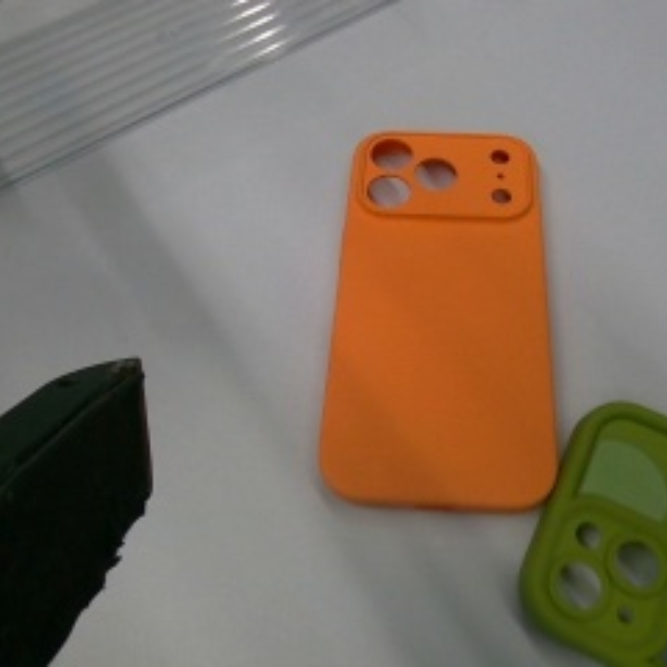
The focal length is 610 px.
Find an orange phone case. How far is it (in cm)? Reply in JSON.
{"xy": [440, 423], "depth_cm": 19.6}
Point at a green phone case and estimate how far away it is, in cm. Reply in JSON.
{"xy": [657, 582], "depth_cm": 17.0}
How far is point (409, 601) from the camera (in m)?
0.181
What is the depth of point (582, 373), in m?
0.211
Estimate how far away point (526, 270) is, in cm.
22.0
